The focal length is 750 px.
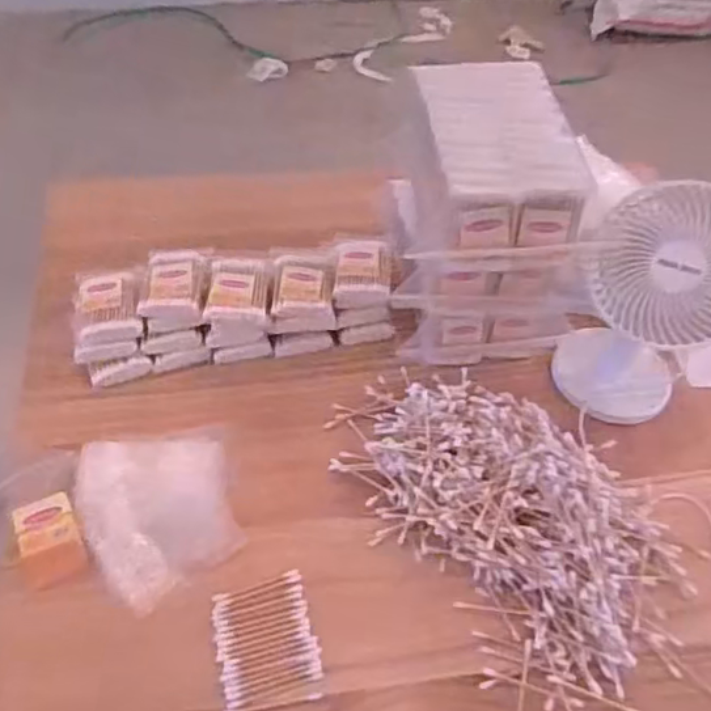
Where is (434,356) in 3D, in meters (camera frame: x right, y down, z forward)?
(0.078, 0.001, 0.756)

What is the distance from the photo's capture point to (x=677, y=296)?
0.648 metres

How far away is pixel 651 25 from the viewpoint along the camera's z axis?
2.338m

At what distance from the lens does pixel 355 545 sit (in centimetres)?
64.3

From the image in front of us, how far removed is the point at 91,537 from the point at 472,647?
1.013 feet

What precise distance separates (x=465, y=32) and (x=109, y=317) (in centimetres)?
193.1

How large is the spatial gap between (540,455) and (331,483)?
180 mm

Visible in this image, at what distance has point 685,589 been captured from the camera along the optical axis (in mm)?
638

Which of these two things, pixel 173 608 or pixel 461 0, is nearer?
pixel 173 608

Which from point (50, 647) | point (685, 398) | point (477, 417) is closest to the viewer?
point (50, 647)

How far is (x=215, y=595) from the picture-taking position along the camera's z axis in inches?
23.25

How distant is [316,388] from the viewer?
0.739 meters

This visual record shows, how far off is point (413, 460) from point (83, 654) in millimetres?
298

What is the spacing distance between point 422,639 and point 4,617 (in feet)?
1.047

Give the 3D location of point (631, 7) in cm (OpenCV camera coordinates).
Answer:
(84.5, -106.6, 231.7)

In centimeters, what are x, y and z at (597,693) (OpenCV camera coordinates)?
(17.8, 24.9, 57.1)

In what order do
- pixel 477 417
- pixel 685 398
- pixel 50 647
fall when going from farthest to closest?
pixel 685 398
pixel 477 417
pixel 50 647

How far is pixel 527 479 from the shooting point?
0.621 meters

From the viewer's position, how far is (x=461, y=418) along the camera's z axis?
664 mm

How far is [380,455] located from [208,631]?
20.3 centimetres

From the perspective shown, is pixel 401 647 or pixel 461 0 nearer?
pixel 401 647

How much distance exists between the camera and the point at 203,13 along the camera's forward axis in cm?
205.7

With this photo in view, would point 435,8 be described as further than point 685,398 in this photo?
Yes
